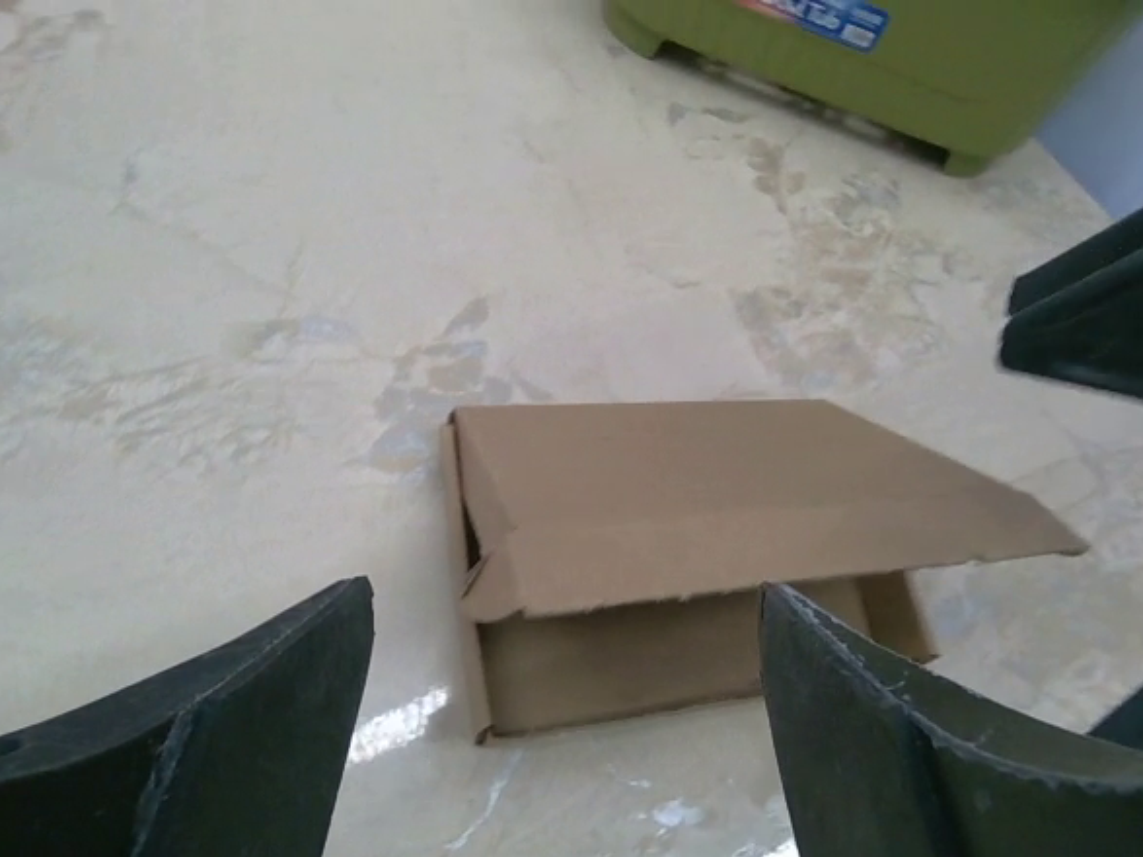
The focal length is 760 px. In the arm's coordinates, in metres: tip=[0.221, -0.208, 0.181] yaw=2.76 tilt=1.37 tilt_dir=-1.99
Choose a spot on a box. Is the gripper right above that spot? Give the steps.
Box: pixel (620, 534)
Spot straight below the gripper: (478, 756)
Offset right in the image ~ 0.027 m
Offset up in the image ~ 0.044 m
Image right, in the arm's axes = (cos(yaw), sin(yaw)) = (cos(2.76), sin(2.76)) = (-0.928, 0.372)
Image up, in the arm's axes = (-sin(yaw), cos(yaw)) = (-0.372, -0.928)
Move = offset right * image right + offset up * image up = 0.027 * (-0.928, 0.372) + 0.044 * (-0.372, -0.928) = (-0.041, -0.031) m
New position = tip + move = (0.221, -0.208) + (-0.041, -0.031) = (0.180, -0.239) m
Distance to move = sqrt((-0.041)**2 + (-0.031)**2) = 0.051 m
Lined up (within 0.02 m)? 0.051 >= 0.02, so no
